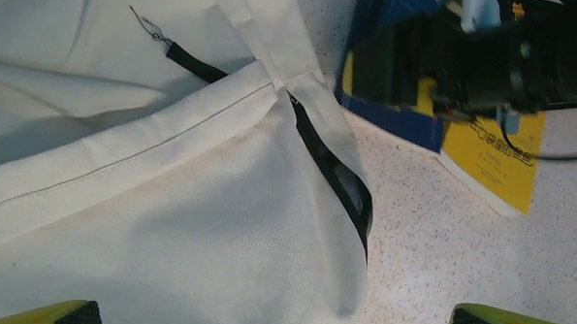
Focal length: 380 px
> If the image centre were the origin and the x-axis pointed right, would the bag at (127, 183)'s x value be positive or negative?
negative
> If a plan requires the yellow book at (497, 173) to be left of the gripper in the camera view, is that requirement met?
no
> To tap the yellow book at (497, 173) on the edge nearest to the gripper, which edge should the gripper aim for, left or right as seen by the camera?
left
